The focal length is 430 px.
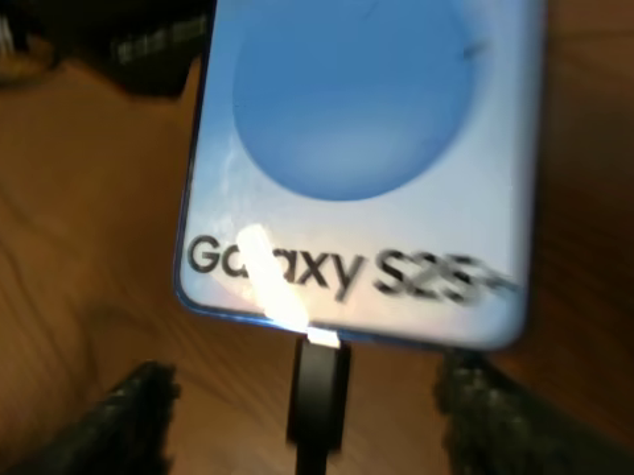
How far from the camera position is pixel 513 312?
0.081 m

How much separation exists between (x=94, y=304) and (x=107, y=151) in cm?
20.7

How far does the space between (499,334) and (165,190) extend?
1.390 ft

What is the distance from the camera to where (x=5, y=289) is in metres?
0.443

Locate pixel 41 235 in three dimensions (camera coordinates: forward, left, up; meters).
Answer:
(0.469, 0.315, 0.002)

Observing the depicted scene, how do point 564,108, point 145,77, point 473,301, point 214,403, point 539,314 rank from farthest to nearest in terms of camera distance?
point 564,108
point 214,403
point 539,314
point 145,77
point 473,301

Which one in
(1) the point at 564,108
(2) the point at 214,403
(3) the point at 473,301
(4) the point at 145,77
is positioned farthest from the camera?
(1) the point at 564,108

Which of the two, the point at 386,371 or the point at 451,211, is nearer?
the point at 451,211

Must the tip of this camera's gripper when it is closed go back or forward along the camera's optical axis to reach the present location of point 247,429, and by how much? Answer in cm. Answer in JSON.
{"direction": "forward", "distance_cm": 21.5}

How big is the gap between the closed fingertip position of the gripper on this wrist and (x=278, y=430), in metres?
0.235

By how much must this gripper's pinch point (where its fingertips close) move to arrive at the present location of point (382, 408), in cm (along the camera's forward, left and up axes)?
(19.8, -5.0, -8.1)

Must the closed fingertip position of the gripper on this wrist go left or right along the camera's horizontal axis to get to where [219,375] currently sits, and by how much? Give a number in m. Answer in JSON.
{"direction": "left", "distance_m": 0.071}

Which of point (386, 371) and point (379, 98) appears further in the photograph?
point (386, 371)

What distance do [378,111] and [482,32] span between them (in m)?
0.026

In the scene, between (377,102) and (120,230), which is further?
(120,230)

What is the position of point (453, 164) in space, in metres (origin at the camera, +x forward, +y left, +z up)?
(0.087, -0.027, 0.015)

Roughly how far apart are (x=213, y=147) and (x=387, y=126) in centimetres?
4.1

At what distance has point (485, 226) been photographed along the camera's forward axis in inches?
3.30

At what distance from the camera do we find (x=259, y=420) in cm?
31.1

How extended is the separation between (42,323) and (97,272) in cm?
7.2

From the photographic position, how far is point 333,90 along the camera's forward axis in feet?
0.314

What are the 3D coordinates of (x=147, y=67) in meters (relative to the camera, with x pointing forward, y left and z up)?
(0.125, 0.051, 0.051)

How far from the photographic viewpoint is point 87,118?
55.6 cm

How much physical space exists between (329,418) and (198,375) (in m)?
0.277

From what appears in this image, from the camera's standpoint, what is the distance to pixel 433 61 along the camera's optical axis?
9.1cm

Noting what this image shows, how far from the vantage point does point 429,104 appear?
0.090 metres

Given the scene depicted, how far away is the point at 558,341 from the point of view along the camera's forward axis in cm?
28.7
